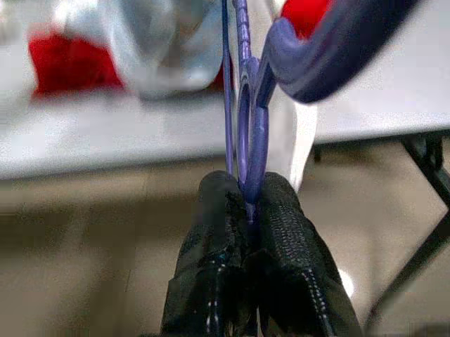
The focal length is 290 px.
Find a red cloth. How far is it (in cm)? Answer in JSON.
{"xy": [67, 63], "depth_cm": 32.0}
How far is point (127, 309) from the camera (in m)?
0.846
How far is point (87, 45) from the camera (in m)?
0.314
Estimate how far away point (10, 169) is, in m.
0.265
